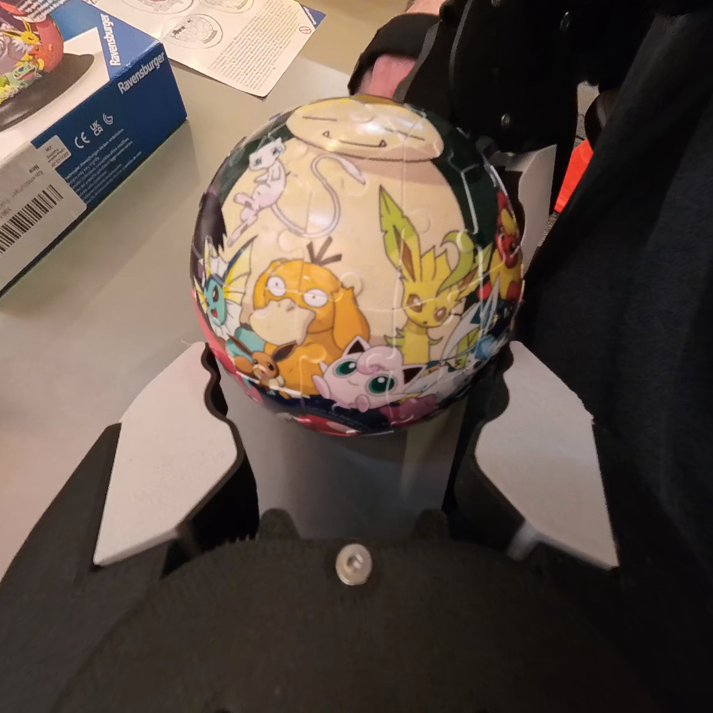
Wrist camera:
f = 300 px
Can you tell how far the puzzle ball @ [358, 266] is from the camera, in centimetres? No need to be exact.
7 cm

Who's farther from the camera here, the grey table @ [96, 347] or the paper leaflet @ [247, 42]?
the paper leaflet

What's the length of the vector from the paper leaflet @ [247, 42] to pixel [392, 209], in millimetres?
340 mm

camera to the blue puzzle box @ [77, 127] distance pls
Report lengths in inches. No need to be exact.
7 in

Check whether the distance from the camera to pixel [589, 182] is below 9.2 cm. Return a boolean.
false

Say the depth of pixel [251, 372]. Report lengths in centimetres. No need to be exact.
9 cm

